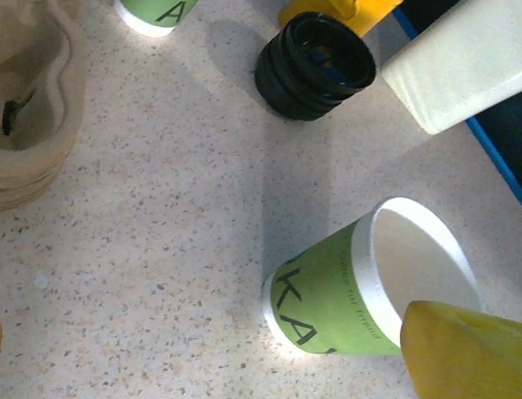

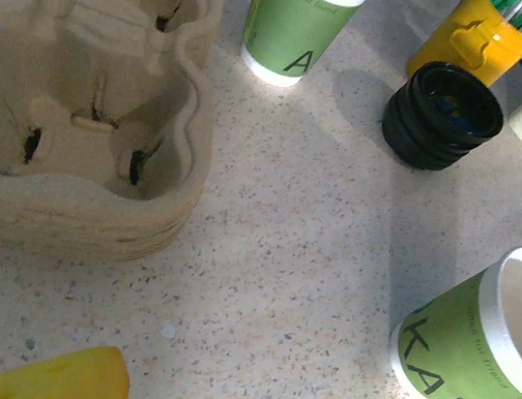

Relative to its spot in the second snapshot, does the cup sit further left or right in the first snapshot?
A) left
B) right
A) left
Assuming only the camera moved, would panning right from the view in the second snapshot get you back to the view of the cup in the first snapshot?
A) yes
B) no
A) yes
